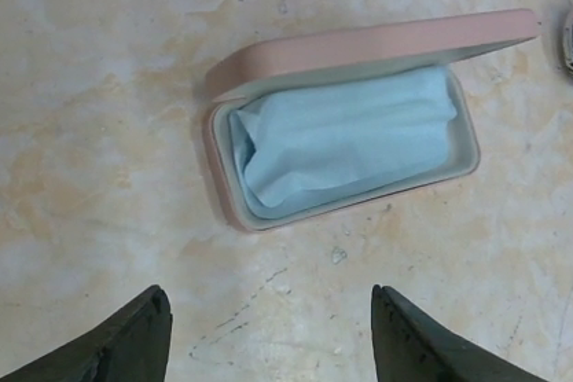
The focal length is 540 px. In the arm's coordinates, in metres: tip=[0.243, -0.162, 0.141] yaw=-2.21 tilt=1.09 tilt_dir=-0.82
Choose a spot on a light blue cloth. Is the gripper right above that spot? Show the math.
Light blue cloth: pixel (351, 139)
Where the gripper would land: (189, 316)
Gap right in the picture ≈ 0.087 m
Gap up in the picture ≈ 0.099 m
Picture right, in the arm's axes = (cos(yaw), sin(yaw)) = (cos(-2.21), sin(-2.21)) = (-0.597, -0.803)
Picture up, in the arm's axes = (-sin(yaw), cos(yaw)) = (0.803, -0.597)
Move = gap right * picture right + gap up * picture up = 0.087 * (-0.597, -0.803) + 0.099 * (0.803, -0.597) = (0.028, -0.129) m
New position = tip + move = (0.243, -0.162) + (0.028, -0.129) = (0.271, -0.291) m
Length of the move = sqrt(0.028^2 + (-0.129)^2) = 0.132 m
Lined up (within 0.02 m)? 0.132 >= 0.02, so no
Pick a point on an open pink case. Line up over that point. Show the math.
Open pink case: pixel (371, 43)
Where the gripper would land: (189, 316)
Gap right in the picture ≈ 0.056 m
Gap up in the picture ≈ 0.110 m
Picture right, in the arm's axes = (cos(yaw), sin(yaw)) = (cos(-2.21), sin(-2.21)) = (-0.597, -0.803)
Picture up, in the arm's axes = (-sin(yaw), cos(yaw)) = (0.803, -0.597)
Move = gap right * picture right + gap up * picture up = 0.056 * (-0.597, -0.803) + 0.110 * (0.803, -0.597) = (0.055, -0.111) m
New position = tip + move = (0.243, -0.162) + (0.055, -0.111) = (0.298, -0.273) m
Length of the move = sqrt(0.055^2 + (-0.111)^2) = 0.124 m
Lined up to begin with (within 0.02 m)? 0.124 >= 0.02, so no
